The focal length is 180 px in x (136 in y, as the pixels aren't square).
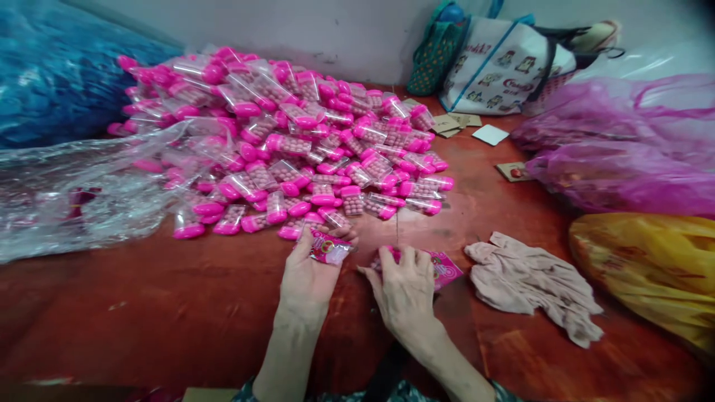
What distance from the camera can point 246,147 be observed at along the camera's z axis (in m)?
0.285

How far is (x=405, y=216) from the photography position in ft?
1.109

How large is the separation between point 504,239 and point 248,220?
0.456 meters

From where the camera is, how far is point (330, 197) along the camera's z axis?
0.306m

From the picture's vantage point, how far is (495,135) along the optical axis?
0.466 metres

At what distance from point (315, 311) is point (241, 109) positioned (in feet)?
1.300

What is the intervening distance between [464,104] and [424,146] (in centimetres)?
27.1

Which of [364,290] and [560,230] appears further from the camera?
[560,230]

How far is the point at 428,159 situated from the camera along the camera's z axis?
383 mm

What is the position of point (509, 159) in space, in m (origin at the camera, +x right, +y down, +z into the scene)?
(0.363, -0.130, 0.430)

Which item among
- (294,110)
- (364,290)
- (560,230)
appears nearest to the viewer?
(364,290)

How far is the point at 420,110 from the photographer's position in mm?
398

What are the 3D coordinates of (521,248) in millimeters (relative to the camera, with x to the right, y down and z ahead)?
(279, 113, 306)

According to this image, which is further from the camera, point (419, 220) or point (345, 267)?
point (419, 220)

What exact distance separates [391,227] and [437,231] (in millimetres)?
87

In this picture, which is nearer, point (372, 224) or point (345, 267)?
point (345, 267)

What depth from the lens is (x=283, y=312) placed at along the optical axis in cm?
18.1

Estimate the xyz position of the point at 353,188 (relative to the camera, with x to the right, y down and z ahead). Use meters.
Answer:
(-0.015, -0.027, 0.327)

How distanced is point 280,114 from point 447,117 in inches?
16.95

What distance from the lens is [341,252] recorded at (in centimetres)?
23.3

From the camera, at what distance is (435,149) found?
1.474 feet

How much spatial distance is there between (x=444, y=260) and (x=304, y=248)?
225 mm

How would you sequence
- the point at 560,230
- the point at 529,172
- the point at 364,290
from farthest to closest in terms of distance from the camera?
the point at 529,172 → the point at 560,230 → the point at 364,290
